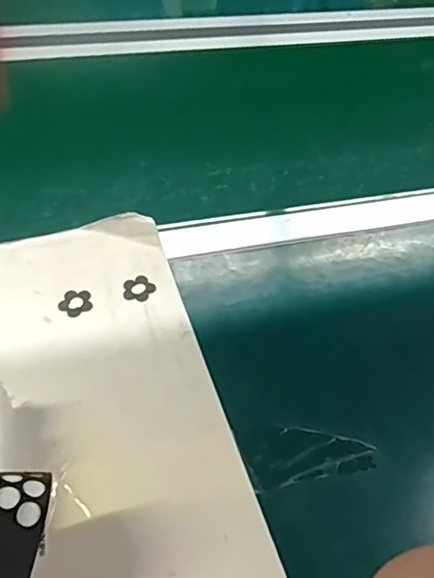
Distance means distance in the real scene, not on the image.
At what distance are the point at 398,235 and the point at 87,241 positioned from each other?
0.975 ft

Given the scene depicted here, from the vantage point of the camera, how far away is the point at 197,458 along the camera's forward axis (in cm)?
35.1

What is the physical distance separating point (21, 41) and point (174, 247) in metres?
0.500

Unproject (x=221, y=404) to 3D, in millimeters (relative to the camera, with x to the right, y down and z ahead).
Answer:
(3, 80, 378)

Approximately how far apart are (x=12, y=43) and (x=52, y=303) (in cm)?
52.9

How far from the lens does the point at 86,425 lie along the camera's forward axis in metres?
0.363

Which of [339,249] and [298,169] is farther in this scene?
[298,169]

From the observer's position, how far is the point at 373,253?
50.3 centimetres

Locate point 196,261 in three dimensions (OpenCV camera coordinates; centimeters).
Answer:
(-1.8, -2.4, 47.7)

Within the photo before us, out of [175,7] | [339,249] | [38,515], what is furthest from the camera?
[175,7]

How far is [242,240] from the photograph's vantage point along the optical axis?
1.666ft

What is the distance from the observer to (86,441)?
0.355 m

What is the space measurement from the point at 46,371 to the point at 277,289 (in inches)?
7.95

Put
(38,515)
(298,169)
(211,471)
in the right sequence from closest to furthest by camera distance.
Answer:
(38,515)
(211,471)
(298,169)

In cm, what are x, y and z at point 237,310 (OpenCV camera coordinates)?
(1.7, 1.8, 44.8)

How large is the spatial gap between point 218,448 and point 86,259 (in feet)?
0.678

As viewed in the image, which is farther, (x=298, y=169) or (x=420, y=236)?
(x=298, y=169)

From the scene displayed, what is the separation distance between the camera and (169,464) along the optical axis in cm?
34.6

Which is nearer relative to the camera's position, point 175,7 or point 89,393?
point 89,393

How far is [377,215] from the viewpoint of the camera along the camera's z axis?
0.540 metres

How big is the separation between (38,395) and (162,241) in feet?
0.575

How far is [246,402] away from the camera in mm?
383

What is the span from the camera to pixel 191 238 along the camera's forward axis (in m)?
0.498
